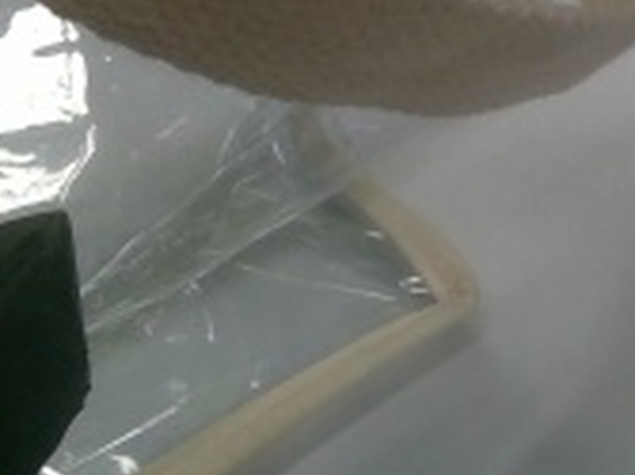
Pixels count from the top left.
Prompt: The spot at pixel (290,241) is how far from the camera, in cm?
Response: 19.9cm

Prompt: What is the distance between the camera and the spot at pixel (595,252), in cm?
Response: 21.8cm

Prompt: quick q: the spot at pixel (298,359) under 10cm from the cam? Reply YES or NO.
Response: NO

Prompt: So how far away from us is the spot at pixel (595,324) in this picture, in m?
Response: 0.199m

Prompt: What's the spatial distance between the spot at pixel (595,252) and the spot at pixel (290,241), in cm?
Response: 8.3cm

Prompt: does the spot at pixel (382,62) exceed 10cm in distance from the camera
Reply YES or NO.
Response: NO

